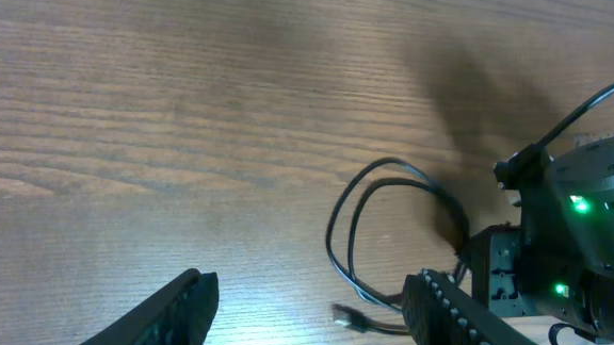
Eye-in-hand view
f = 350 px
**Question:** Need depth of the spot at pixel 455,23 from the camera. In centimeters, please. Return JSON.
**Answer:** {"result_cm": 38.4}

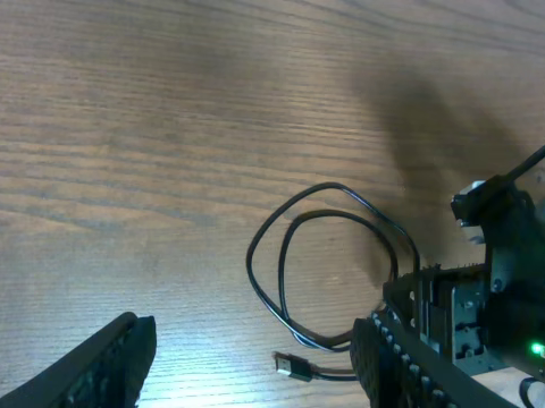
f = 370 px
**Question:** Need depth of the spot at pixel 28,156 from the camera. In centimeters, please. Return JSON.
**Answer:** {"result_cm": 27.9}

